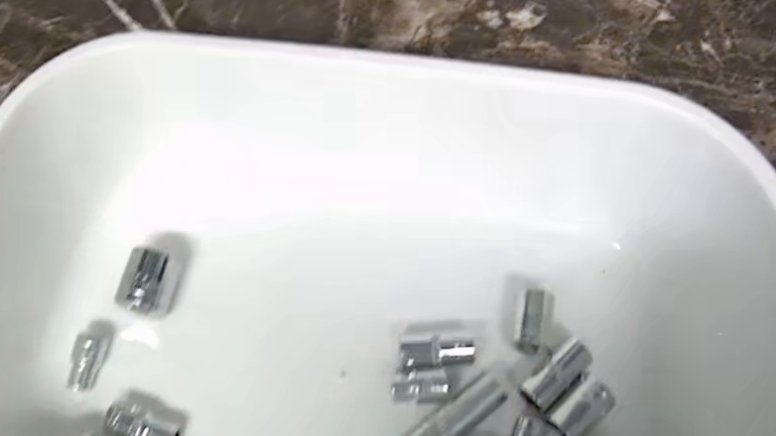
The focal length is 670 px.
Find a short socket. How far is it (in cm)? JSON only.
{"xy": [565, 367], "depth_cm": 22.5}
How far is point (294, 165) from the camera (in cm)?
26.1
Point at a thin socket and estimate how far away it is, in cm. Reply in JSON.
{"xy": [458, 416], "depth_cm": 22.2}
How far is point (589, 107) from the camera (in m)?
0.21
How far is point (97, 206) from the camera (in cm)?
26.6
